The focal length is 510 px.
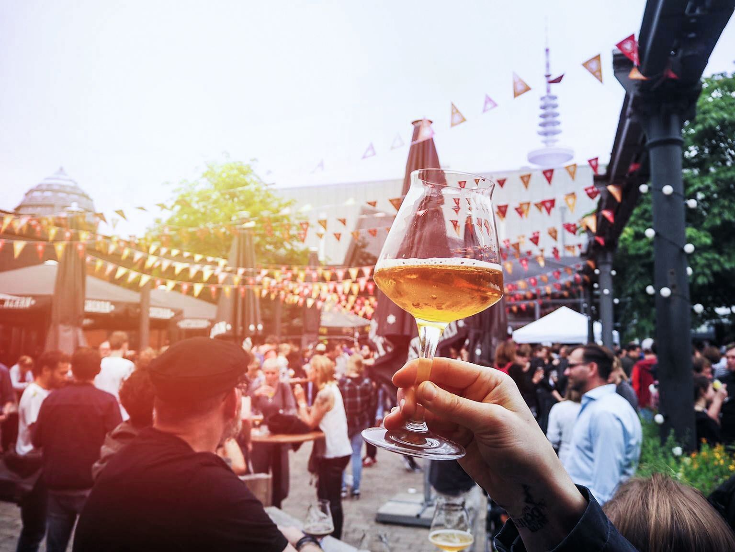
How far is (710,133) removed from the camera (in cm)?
1583

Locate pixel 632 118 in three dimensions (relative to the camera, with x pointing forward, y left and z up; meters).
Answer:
(4.89, -2.53, 1.50)

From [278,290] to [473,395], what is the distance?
1369cm

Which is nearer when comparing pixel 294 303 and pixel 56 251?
pixel 56 251

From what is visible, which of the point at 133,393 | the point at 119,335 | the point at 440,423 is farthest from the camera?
the point at 119,335

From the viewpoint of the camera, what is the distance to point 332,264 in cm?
2961

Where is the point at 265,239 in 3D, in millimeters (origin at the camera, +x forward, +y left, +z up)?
(18312, 3631, 1293)

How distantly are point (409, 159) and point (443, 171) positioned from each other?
3.11 m

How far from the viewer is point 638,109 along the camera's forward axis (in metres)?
4.63

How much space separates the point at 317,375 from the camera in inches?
224

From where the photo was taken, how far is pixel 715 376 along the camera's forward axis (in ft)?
25.7

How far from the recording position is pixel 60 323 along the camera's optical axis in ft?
15.4

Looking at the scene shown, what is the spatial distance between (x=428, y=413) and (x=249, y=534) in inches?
35.7

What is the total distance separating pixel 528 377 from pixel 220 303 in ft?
14.3

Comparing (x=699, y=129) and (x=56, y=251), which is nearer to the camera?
(x=56, y=251)

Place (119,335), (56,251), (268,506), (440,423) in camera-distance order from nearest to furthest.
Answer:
(440,423)
(268,506)
(119,335)
(56,251)

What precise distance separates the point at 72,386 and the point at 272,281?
9.72 m

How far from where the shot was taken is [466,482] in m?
4.54

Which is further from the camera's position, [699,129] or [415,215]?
[699,129]

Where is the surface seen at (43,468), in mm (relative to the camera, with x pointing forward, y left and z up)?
(3621, 2293, -1363)

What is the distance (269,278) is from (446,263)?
1226 cm

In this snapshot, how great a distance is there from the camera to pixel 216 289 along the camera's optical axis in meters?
12.4

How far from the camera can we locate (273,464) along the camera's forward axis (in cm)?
522
